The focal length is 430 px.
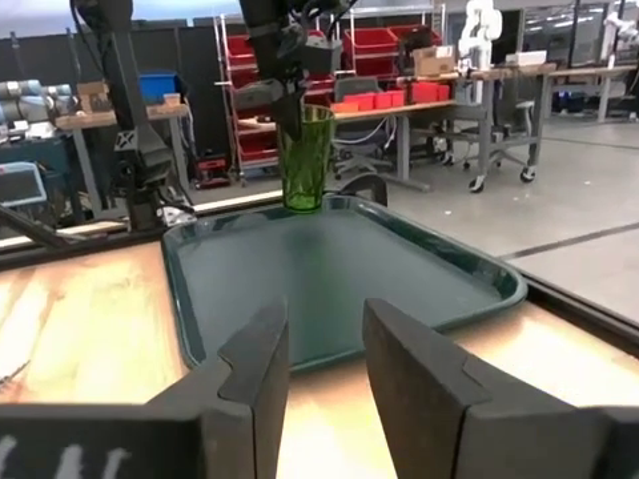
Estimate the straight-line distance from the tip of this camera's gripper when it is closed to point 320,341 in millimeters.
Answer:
291

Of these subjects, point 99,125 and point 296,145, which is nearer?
point 296,145

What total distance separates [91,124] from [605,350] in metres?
2.537

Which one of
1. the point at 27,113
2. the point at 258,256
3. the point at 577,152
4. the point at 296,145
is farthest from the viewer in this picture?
the point at 577,152

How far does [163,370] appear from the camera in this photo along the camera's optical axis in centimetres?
36.3

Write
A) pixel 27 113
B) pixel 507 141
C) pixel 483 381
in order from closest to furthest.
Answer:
pixel 483 381 → pixel 27 113 → pixel 507 141

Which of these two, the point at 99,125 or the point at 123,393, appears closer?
the point at 123,393

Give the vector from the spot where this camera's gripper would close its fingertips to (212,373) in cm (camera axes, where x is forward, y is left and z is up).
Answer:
(-4.4, 1.8, -0.2)

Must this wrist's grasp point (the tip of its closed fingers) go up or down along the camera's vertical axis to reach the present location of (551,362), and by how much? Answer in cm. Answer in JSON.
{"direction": "down", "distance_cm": 7.7}

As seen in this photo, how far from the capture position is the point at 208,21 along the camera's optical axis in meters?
3.721

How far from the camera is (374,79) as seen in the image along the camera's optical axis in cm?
369.2

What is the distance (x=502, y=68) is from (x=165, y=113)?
8.039ft

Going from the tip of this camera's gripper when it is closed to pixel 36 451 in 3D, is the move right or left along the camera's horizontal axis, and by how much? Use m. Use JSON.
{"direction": "left", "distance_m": 0.025}

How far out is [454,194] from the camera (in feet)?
11.425

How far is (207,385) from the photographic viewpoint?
0.061 m

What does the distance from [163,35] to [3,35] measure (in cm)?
142.6

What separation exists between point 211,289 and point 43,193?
7.094ft

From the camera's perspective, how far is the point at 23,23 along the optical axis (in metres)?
3.572

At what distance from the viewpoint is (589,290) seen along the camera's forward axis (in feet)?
6.678

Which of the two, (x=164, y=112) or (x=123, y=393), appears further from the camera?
(x=164, y=112)

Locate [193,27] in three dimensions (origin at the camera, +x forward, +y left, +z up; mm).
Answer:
(3630, 1093, 1836)

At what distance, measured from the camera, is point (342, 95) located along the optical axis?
3.678 m

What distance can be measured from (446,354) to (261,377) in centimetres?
3.2

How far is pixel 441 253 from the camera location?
543mm

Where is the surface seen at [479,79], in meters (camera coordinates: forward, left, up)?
(3.186, -1.140, 1.151)

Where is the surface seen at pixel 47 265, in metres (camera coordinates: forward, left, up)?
(0.599, 0.401, -0.038)

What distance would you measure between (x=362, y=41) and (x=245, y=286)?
4.061m
